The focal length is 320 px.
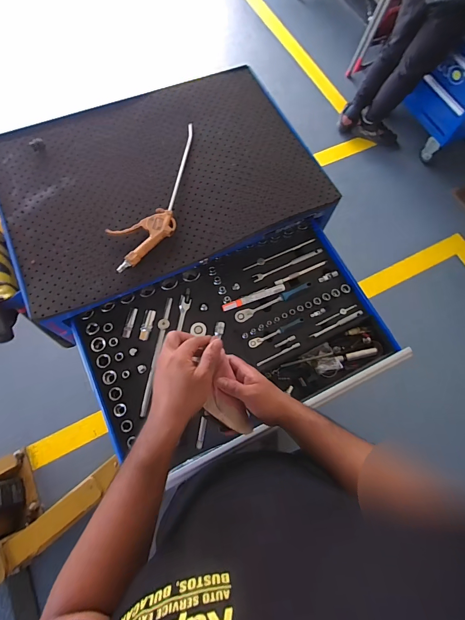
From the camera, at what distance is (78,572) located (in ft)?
1.145

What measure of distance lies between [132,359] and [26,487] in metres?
1.158

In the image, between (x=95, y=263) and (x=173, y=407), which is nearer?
(x=173, y=407)

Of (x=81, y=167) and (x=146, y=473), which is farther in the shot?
(x=81, y=167)

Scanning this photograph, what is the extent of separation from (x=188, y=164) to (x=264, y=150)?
17.6 cm

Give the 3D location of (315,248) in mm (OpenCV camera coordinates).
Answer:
(197, -146, 764)

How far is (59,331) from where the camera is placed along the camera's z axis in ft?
2.210

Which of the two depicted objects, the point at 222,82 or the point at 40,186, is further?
the point at 222,82

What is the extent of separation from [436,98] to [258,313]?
1.889 metres

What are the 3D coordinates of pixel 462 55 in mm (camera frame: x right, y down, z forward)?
(1149, -1269, 1599)

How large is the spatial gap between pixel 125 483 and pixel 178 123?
0.744 metres

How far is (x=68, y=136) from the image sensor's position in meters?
0.740

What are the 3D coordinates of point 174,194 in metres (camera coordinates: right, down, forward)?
(-0.124, -0.248, 0.689)

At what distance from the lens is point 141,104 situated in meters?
0.785

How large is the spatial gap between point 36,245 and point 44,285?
0.094 meters

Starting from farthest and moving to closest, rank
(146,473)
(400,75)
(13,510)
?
1. (400,75)
2. (13,510)
3. (146,473)

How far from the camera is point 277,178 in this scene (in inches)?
27.51

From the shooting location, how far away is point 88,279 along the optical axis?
61.8 cm

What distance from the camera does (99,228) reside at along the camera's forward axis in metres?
0.659

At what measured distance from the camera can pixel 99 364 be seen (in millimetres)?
632

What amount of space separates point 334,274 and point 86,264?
0.535 metres

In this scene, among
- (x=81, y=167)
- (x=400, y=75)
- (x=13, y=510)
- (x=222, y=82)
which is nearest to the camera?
(x=81, y=167)

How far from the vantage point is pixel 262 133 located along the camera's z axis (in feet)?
2.469
